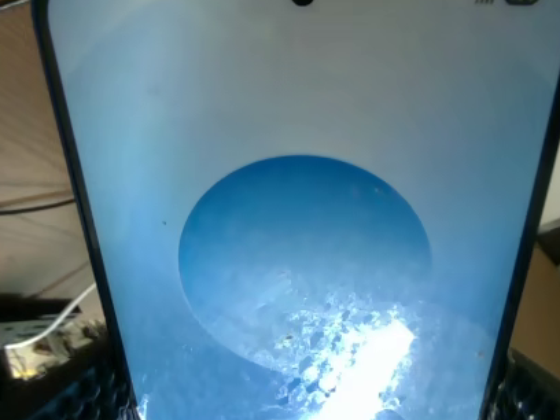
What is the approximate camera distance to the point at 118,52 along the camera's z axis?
6.6 centimetres

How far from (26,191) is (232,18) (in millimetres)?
412

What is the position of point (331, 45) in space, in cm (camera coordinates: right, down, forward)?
(0.7, -2.3, 6.2)

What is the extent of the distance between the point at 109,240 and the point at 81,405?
0.106 ft

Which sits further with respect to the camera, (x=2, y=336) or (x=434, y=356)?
(x=2, y=336)

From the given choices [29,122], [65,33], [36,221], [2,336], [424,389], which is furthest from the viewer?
[2,336]

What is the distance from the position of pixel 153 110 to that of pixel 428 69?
0.135 ft

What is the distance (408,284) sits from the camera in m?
0.08

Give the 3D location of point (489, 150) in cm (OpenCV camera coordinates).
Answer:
(3.1, -0.9, 6.5)

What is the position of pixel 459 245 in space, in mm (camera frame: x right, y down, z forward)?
(30, 6, 72)

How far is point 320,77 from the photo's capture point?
0.210 feet

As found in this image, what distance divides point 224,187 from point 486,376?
0.203 ft

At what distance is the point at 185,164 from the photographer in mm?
71

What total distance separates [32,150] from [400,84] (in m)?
0.38

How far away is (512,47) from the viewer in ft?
0.19

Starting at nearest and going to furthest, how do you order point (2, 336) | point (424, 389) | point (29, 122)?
1. point (424, 389)
2. point (29, 122)
3. point (2, 336)

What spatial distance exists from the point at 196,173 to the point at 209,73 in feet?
0.05

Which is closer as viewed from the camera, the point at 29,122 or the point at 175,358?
the point at 175,358

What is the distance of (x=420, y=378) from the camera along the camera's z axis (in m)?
0.09

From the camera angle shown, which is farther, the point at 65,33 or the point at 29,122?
the point at 29,122

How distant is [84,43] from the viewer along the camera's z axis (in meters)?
0.07

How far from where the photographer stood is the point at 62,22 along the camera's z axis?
0.07 m

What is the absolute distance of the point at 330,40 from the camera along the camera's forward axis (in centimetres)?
6.2
